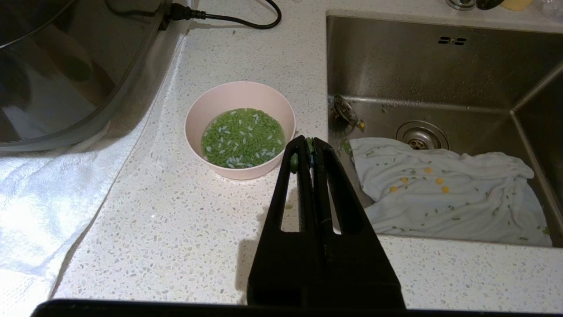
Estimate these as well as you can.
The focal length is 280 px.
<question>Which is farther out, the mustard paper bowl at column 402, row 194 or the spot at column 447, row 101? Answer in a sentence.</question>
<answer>This photo doesn't show any mustard paper bowl.</answer>
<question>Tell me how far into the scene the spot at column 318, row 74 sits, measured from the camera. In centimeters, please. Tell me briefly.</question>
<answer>41.2 cm, roughly.</answer>
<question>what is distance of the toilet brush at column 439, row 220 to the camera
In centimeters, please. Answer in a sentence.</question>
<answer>I can't tell, because I don't see any toilet brush.</answer>
